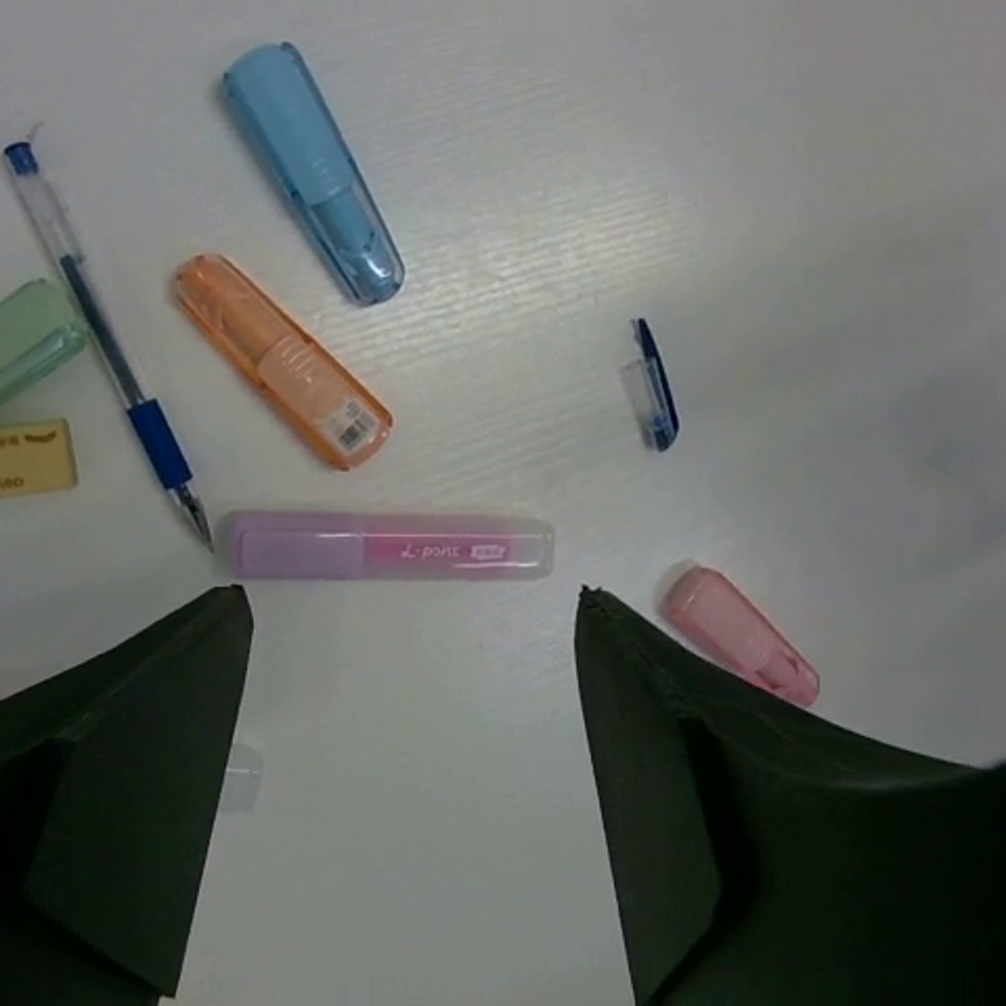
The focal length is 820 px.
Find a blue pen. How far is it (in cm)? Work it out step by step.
Position in the image: (36, 193)
Edges: (12, 145), (210, 547)
Span in pixels = sqrt((210 - 12)^2 + (547 - 145)^2) = 448 px
Physical span: about 13.7 cm
Depth = focal length * physical span / span in pixels = 820 * 13.7 / 448 = 25.1 cm
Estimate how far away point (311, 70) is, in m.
0.267
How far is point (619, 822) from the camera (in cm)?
12.4
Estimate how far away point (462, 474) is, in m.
0.303
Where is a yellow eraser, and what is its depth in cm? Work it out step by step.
Position in the image: (11, 460)
Edges: (10, 427), (18, 494)
Span in pixels = sqrt((18 - 10)^2 + (494 - 427)^2) = 67 px
Physical span: about 2.1 cm
Depth = focal length * physical span / span in pixels = 820 * 2.1 / 67 = 25.7 cm
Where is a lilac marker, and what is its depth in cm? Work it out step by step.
Position in the image: (269, 545)
Edges: (223, 545), (552, 545)
Span in pixels = 552 - 223 = 329 px
Physical span: about 11.9 cm
Depth = focal length * physical span / span in pixels = 820 * 11.9 / 329 = 29.7 cm
